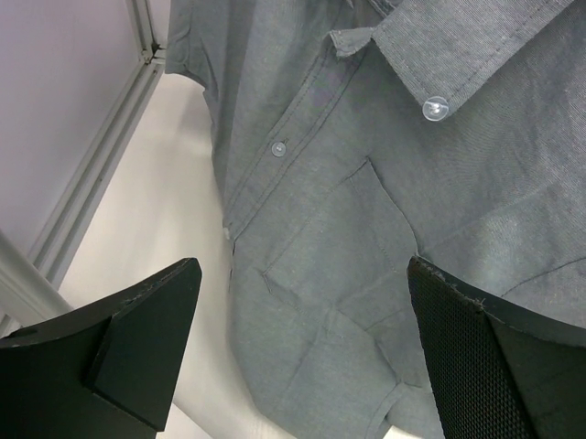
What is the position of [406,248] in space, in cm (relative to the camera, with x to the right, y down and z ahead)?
(7.8, 2.0, 25.6)

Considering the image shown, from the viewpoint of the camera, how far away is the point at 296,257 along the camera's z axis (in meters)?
0.304

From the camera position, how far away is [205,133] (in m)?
0.534

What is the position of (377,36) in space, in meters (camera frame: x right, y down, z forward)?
(0.039, -0.089, 0.171)

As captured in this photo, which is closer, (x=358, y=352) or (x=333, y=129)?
(x=333, y=129)

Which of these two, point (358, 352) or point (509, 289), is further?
point (358, 352)

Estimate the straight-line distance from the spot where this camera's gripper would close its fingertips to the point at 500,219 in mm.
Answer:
125

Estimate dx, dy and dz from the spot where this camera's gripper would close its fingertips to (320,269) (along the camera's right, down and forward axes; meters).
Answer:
(0.019, 0.023, 0.155)

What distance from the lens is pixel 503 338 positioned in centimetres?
7.7

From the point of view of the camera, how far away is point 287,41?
0.785ft

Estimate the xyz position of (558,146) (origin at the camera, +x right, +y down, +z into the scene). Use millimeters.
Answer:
(124, -35, 168)

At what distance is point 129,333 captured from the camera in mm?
91

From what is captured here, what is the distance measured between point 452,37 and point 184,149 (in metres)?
0.422

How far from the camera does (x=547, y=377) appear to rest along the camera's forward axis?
6.3 cm

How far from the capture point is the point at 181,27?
0.342 meters

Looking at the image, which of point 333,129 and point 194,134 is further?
point 194,134

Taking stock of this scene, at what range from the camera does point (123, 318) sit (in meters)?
0.088

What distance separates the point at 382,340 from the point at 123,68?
58.3 centimetres

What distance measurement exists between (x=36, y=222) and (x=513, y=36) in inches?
19.86

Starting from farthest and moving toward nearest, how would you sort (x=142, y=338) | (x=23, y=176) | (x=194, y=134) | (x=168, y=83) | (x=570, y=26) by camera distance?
(x=168, y=83)
(x=194, y=134)
(x=23, y=176)
(x=570, y=26)
(x=142, y=338)

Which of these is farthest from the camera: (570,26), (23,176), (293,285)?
(23,176)

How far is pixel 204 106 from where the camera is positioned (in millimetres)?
566

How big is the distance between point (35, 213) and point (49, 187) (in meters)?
0.039

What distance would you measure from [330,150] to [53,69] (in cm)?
38.2

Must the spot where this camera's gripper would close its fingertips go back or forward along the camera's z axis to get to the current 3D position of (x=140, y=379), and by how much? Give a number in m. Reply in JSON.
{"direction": "back", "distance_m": 0.052}

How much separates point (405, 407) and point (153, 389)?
1.065ft

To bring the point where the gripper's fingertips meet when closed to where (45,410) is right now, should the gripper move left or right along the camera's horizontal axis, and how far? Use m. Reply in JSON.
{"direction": "left", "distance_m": 0.047}
